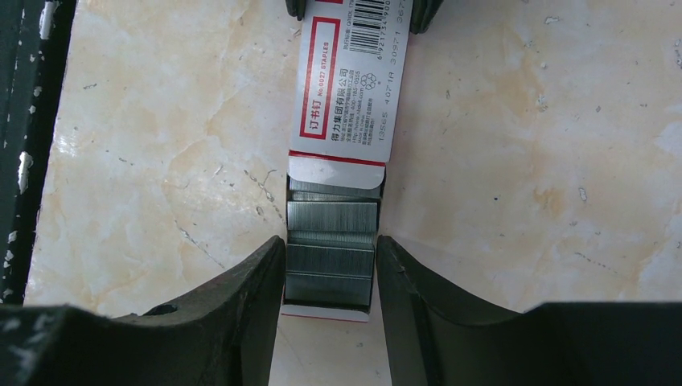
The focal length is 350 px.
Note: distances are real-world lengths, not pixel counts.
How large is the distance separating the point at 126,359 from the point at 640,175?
184 mm

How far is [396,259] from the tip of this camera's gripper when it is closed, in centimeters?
4.3

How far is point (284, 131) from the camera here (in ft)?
0.470

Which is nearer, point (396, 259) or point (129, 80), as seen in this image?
point (396, 259)

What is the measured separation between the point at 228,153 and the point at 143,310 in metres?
0.086

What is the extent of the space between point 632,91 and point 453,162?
0.075m

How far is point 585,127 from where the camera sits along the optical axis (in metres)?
0.140

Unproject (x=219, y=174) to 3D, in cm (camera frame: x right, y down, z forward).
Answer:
(-5.2, -0.9, 14.8)

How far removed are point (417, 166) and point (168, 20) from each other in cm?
11.5

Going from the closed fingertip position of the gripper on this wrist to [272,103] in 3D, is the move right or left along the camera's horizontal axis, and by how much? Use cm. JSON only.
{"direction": "left", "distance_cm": 2.4}

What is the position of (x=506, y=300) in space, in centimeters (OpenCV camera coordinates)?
(7.4, 4.7, 15.6)

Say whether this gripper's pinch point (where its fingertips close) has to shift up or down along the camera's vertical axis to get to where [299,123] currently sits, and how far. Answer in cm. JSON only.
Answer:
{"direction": "up", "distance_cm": 4.7}

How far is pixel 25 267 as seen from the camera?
0.159 m

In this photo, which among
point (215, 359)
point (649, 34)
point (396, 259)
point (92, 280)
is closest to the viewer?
point (215, 359)

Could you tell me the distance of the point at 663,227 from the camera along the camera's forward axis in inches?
5.80

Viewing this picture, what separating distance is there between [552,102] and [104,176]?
0.189 m

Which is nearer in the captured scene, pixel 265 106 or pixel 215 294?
pixel 215 294

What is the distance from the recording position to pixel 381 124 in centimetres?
12.8

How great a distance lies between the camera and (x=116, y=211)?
0.500 feet

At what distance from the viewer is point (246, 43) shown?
137 mm

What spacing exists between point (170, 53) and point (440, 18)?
0.352 feet

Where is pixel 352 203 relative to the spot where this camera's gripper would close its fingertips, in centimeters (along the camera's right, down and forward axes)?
(0.8, -1.7, -1.3)

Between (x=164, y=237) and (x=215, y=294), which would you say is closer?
(x=215, y=294)

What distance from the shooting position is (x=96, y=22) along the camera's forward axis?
13.7 centimetres

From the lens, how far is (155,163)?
14.8cm

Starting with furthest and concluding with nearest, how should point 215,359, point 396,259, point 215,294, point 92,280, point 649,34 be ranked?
1. point 92,280
2. point 649,34
3. point 396,259
4. point 215,294
5. point 215,359

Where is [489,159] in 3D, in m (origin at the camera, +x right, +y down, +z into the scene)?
(0.061, -0.015, 0.143)
